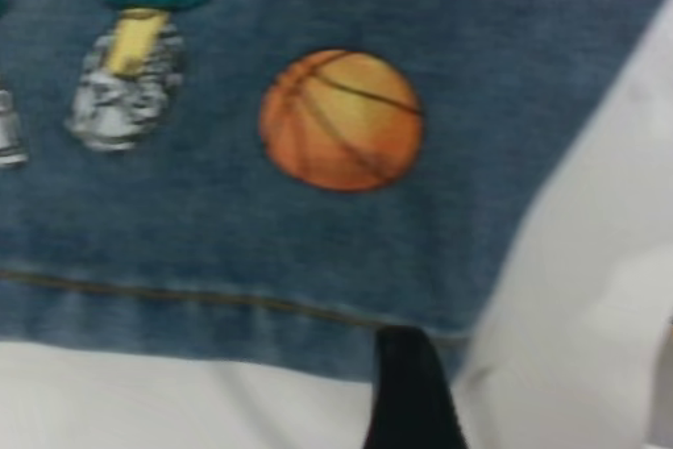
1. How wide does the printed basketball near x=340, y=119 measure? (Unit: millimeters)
roughly 32 millimeters
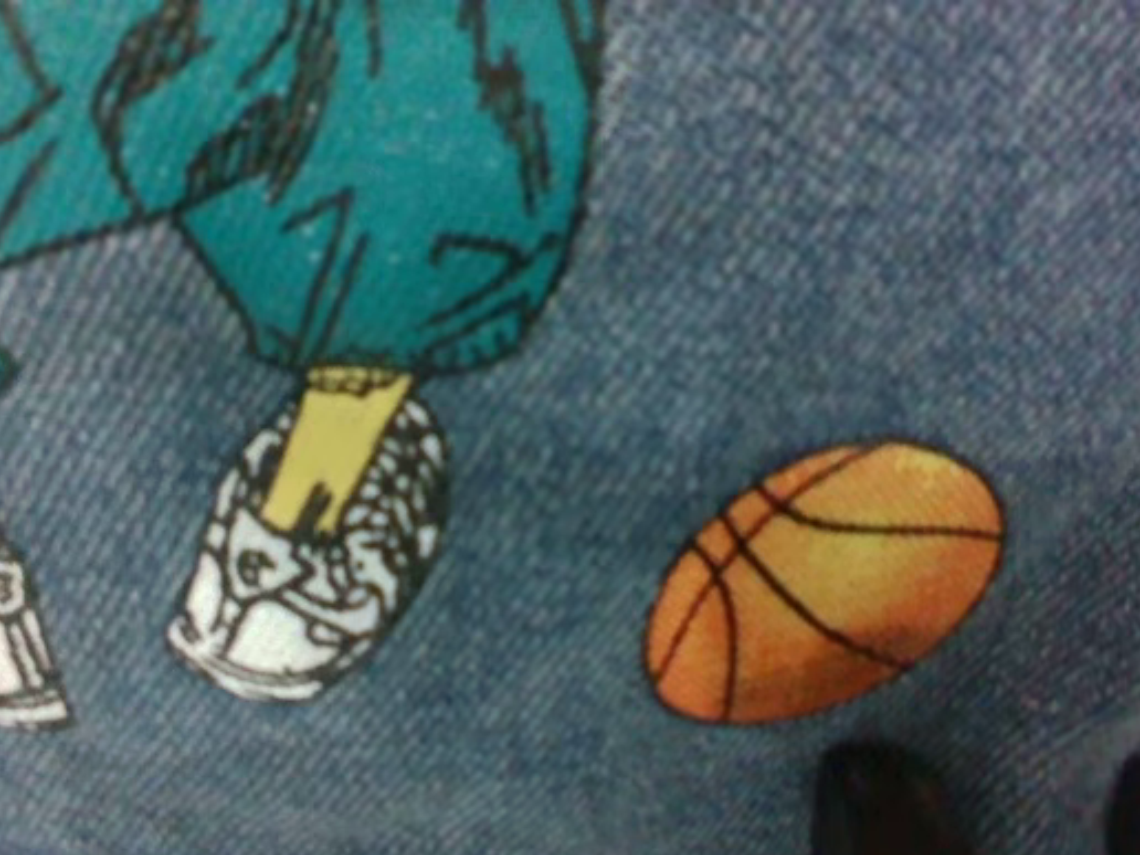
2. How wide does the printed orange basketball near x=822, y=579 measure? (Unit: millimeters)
roughly 29 millimeters
